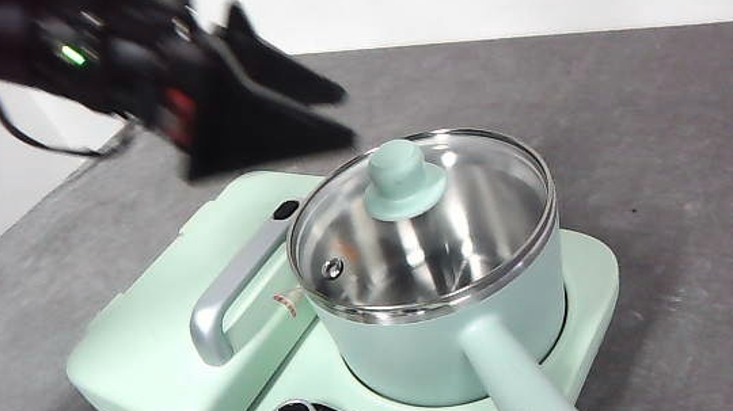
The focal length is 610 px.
<question>the lid @ 435,217, width</question>
<answer>0.099 m</answer>
<question>What would the lid @ 435,217 measure tip to tip?</question>
<answer>0.152 m</answer>
